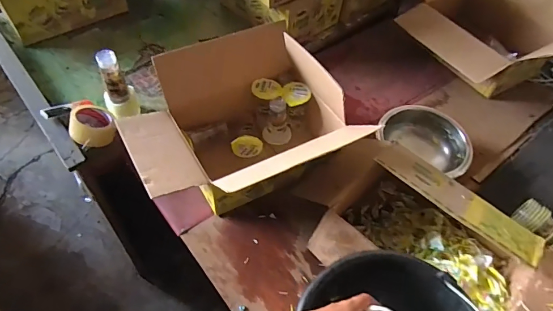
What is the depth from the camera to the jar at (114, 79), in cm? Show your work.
Edge pixels: (101, 49), (122, 103)
Physical size across the line of sight ~ 13.3 cm
Size in pixels = sqrt((122 - 101)**2 + (103 - 49)**2) = 58 px
Focal length ~ 370 px
Distance from the camera = focal length * physical size / size in pixels = 370 * 13.3 / 58 = 84.8 cm
